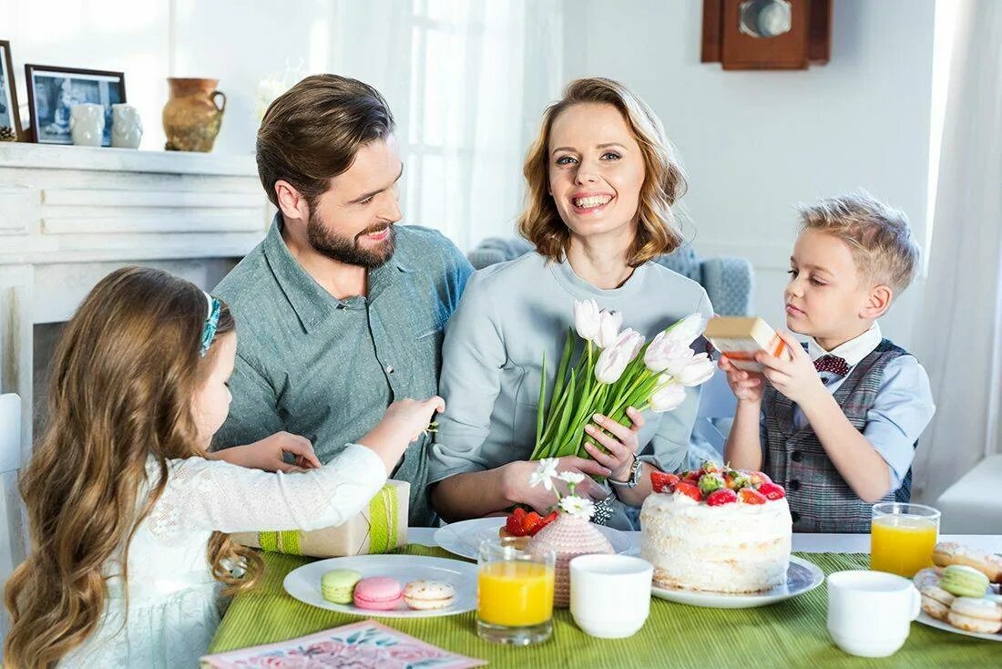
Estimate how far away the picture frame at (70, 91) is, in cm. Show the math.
Endpoints: (28, 101), (126, 101)
Actual size ~ 25.7 cm
Size in the image = 126 - 28 = 98 px
Focal length ~ 1230 px
Distance from the camera = focal length * actual size / size in the image = 1230 * 25.7 / 98 = 322.6 cm
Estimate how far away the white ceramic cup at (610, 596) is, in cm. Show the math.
Endpoints: (610, 554), (610, 639)
Actual size ~ 9.1 cm
Size in the image = 639 - 554 = 85 px
Distance from the camera = focal length * actual size / size in the image = 1230 * 9.1 / 85 = 131.7 cm
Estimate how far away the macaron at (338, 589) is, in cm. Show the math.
Endpoints: (321, 579), (361, 579)
Actual size ~ 4.7 cm
Size in the image = 361 - 321 = 40 px
Distance from the camera = focal length * actual size / size in the image = 1230 * 4.7 / 40 = 144.5 cm
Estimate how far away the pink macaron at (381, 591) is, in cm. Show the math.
Endpoints: (353, 593), (403, 593)
Actual size ~ 5.8 cm
Size in the image = 403 - 353 = 50 px
Distance from the camera = focal length * actual size / size in the image = 1230 * 5.8 / 50 = 142.7 cm
